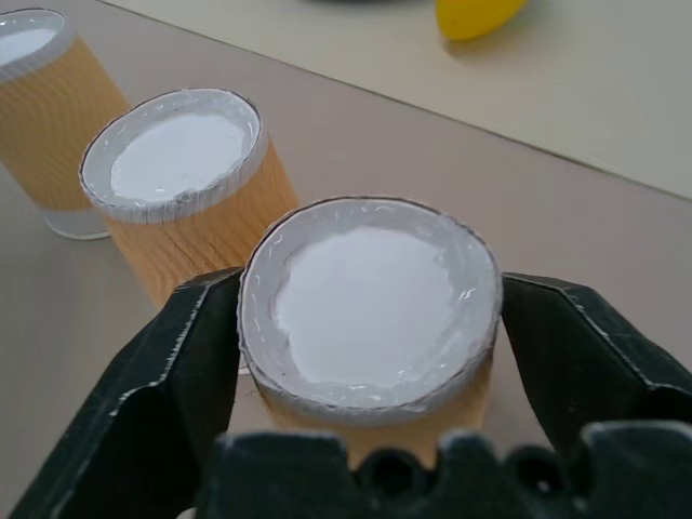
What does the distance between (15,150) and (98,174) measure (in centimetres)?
9.2

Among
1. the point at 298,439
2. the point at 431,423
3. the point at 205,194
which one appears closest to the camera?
the point at 298,439

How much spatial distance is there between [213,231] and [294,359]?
0.195 feet

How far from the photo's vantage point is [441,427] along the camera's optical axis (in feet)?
0.24

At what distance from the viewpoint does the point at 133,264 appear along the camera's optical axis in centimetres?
13.5

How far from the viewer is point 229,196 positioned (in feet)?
0.39

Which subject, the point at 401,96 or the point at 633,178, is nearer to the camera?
the point at 633,178

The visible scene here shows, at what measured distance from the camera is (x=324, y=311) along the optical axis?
0.275 ft

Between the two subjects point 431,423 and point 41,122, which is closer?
point 431,423

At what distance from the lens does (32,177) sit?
0.628ft

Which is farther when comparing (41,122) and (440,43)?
(440,43)

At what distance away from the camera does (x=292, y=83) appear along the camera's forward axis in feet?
0.97

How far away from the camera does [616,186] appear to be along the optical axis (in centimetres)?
21.2

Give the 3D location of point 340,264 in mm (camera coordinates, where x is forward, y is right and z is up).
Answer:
(91, 0, -1)

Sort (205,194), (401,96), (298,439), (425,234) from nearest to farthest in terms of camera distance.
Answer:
(298,439), (425,234), (205,194), (401,96)

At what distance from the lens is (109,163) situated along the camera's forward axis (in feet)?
0.41

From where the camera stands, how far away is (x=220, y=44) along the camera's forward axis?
34.1cm

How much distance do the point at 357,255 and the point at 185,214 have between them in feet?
0.17

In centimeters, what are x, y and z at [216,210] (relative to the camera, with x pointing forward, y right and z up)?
(11.9, -3.5, 1.3)

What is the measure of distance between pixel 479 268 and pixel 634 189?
0.576 feet

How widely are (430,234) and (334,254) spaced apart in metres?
0.02

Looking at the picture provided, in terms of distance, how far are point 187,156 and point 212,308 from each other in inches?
2.46

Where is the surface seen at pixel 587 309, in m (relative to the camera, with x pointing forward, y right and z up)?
(0.070, 0.040, -0.008)
